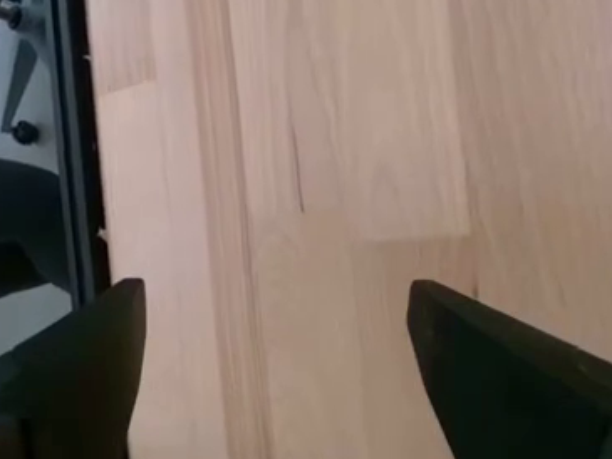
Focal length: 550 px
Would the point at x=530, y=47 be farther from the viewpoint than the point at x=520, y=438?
Yes
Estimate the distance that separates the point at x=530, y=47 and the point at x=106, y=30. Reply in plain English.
~206 millimetres
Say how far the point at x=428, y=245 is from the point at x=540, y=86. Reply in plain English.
Around 66 millimetres.
